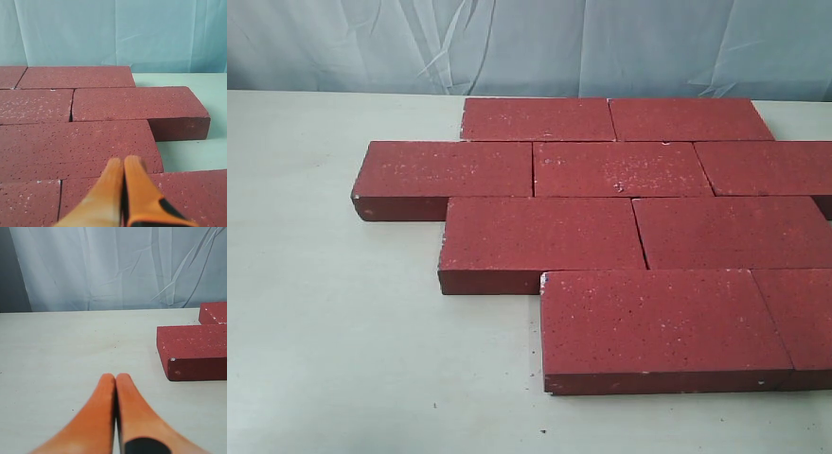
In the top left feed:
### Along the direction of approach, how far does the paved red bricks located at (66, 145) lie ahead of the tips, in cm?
roughly 20.2 centimeters

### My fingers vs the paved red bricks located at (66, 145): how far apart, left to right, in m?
0.080 meters to the left

